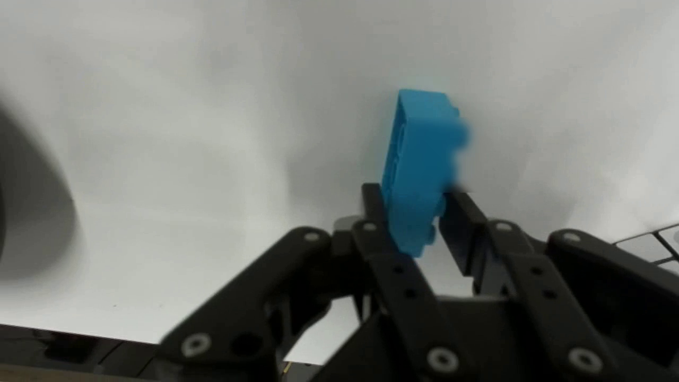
[request] If I'm looking through this camera, how far away is the blue block at [421, 149]?
(A) 148 mm (B) 96 mm
[reply] (A) 148 mm
[request] distance the blue block at [421, 149] and pixel [314, 270]
(A) 45 mm (B) 65 mm (C) 94 mm (D) 31 mm
[reply] (B) 65 mm
[request] What's the straight distance from pixel [650, 23] over to pixel [367, 223]?
(A) 83 mm (B) 133 mm
[reply] (B) 133 mm
[request] Report the depth value at pixel [314, 270].
(A) 66 mm (B) 112 mm
[reply] (B) 112 mm
[request] does pixel [367, 223] sit closer to the lens than pixel [332, 183] does
(A) Yes (B) No
[reply] (A) Yes
